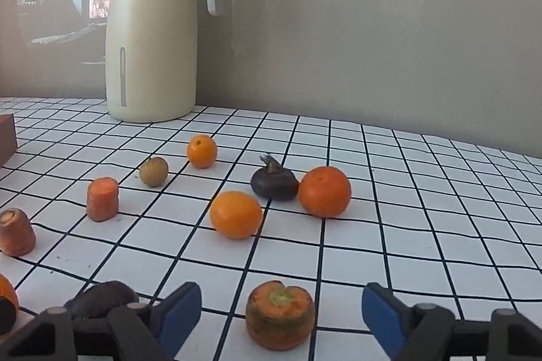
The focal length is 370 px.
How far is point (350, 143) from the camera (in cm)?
46.4
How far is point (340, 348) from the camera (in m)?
0.185
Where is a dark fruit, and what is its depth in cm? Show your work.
Pixel: (271, 182)
Edge pixels: (268, 198), (283, 167)
Apparent size = √((283 − 268)² + (198 − 167)²) = 34 px
True size ≈ 3.1 cm
Depth = focal length × true size / apparent size = 370 × 3.1 / 34 = 33.7 cm
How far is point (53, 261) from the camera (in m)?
0.217
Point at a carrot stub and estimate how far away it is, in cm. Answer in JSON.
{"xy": [102, 191], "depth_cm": 25.9}
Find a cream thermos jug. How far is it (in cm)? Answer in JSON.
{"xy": [151, 22], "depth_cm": 40.5}
